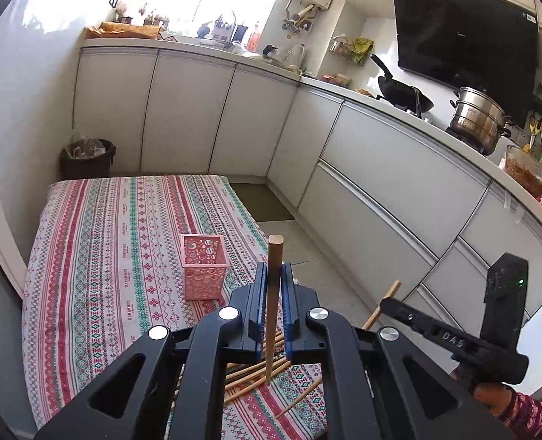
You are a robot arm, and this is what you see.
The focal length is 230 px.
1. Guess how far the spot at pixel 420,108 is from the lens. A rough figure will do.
679 mm
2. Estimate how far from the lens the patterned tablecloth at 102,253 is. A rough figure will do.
369 mm
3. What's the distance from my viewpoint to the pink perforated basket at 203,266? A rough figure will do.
330 mm
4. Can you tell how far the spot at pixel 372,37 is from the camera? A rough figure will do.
1153 mm
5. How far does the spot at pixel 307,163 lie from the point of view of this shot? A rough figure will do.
1138 mm
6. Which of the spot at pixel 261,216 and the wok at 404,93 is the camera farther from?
the spot at pixel 261,216
